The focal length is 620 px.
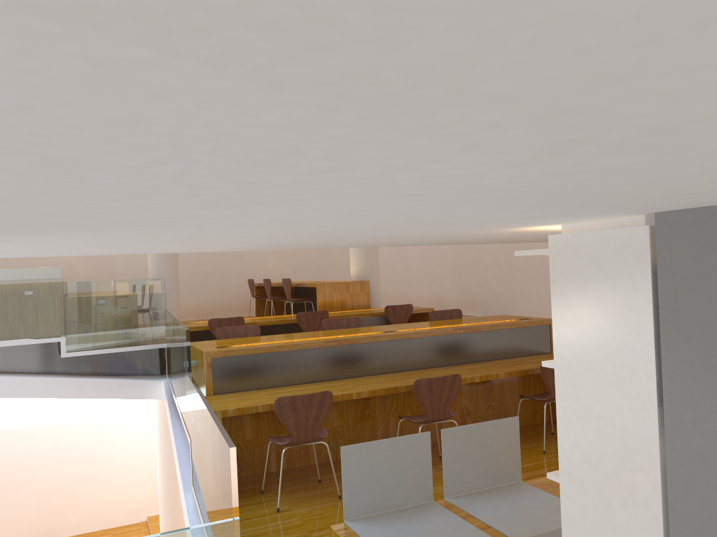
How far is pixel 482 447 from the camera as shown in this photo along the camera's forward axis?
3.05 meters

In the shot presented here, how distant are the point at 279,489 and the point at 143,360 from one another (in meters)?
4.19

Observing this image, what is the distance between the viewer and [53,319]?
6.74 metres

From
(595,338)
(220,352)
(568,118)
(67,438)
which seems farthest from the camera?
(67,438)

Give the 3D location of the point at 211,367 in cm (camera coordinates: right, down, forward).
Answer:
(-105, 70, 441)

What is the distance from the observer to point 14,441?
984 cm

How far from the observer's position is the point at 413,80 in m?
0.34

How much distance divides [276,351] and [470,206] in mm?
3676

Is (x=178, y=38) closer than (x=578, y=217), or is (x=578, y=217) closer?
(x=178, y=38)

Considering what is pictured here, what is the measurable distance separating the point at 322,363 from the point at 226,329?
3.49 ft

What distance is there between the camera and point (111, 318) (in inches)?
277

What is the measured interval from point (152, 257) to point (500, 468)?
23.3 feet

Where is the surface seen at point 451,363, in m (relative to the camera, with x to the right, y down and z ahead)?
(0.78, 0.80, 5.24)

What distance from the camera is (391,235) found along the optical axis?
77.0 inches

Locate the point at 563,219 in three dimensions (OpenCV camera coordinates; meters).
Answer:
(0.51, -0.12, 1.56)

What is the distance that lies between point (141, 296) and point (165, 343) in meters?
0.63

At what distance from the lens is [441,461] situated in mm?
4591

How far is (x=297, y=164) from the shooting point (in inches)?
23.2

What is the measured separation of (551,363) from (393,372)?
10.8 feet

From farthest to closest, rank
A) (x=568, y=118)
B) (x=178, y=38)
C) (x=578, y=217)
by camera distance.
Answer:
1. (x=578, y=217)
2. (x=568, y=118)
3. (x=178, y=38)

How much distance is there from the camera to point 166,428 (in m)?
9.00

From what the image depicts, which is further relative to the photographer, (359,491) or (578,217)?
(359,491)

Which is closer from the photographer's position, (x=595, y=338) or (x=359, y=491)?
(x=595, y=338)
